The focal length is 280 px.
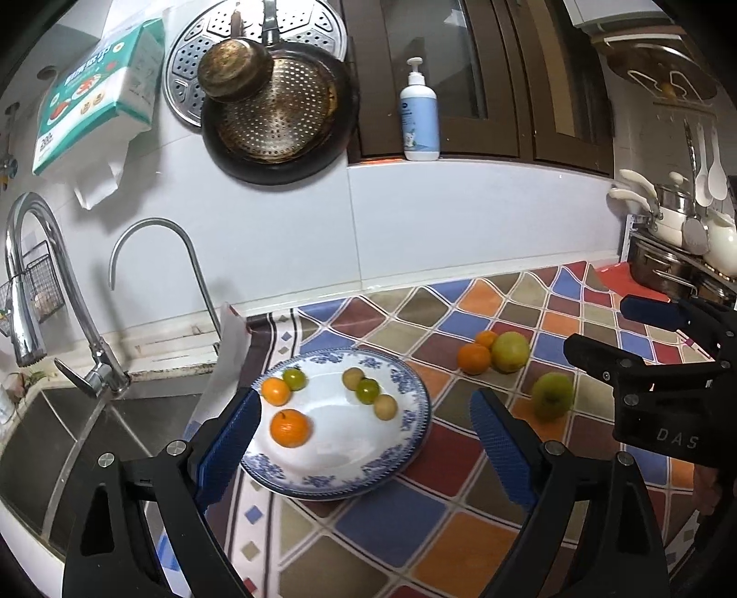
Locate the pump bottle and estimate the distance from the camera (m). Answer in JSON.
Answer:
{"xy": [419, 121], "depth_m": 0.365}

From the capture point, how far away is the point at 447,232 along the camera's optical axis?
0.453 metres

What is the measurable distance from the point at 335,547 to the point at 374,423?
0.447 feet

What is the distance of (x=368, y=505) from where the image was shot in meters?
0.198

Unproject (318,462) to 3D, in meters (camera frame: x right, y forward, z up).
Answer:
(-0.043, 0.239, -0.142)

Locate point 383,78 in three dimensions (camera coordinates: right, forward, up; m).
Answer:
(0.033, 0.369, 0.410)

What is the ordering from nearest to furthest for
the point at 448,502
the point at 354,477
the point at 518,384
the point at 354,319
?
the point at 448,502 < the point at 354,477 < the point at 518,384 < the point at 354,319

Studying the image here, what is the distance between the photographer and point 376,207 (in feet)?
1.363

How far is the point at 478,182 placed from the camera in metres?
0.417

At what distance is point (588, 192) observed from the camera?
45.0 cm

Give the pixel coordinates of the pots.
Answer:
(681, 257)

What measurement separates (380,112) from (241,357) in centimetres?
46.5

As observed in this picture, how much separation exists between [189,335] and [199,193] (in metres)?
0.251

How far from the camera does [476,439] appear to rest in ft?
0.794

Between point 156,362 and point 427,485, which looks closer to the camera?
point 427,485

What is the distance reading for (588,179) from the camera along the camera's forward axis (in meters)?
0.434

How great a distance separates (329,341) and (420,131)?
0.363 metres

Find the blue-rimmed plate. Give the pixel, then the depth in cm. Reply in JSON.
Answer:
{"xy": [417, 415], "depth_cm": 26.9}

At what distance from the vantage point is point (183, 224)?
36.9 cm

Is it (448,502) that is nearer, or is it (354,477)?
(448,502)
